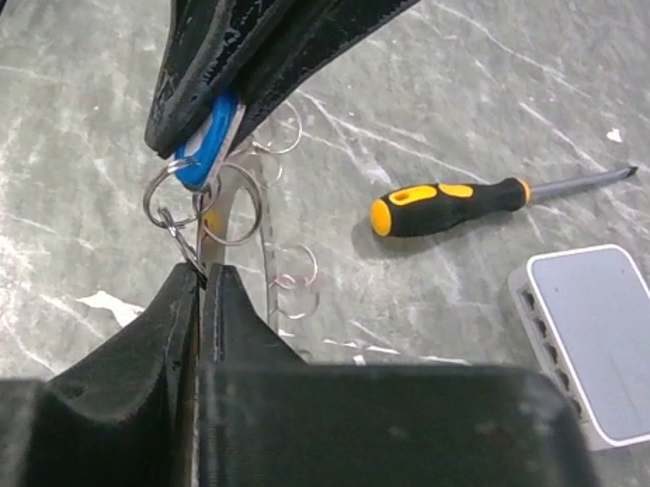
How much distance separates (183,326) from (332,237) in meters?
0.264

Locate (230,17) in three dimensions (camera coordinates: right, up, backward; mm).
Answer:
(-17, 41, -106)

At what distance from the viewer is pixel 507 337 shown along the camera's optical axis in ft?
1.202

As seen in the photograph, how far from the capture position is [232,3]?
0.104m

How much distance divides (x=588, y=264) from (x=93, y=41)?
335 mm

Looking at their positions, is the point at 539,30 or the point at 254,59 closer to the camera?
the point at 254,59

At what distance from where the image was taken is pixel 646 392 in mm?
348

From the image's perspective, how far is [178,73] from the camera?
0.426 feet

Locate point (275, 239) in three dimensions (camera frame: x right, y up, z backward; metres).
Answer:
(-0.029, 0.003, -0.355)

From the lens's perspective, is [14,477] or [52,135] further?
[52,135]

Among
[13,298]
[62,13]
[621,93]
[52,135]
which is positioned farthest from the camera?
[621,93]

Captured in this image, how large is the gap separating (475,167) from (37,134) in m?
0.279

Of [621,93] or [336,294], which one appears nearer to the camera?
[336,294]

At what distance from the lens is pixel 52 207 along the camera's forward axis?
1.073 feet

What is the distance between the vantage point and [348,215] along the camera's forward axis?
374 millimetres

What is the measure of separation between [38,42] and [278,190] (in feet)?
0.616

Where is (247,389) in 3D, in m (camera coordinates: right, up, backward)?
(-0.004, -0.008, -0.034)

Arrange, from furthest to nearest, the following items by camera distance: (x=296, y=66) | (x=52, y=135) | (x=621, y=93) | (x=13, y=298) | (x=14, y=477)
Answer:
(x=621, y=93), (x=52, y=135), (x=13, y=298), (x=296, y=66), (x=14, y=477)

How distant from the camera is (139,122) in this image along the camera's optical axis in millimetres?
364

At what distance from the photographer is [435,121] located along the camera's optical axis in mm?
423

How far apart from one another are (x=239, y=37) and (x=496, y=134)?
0.348 meters

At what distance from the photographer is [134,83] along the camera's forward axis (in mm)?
375

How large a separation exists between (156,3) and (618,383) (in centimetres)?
36.6
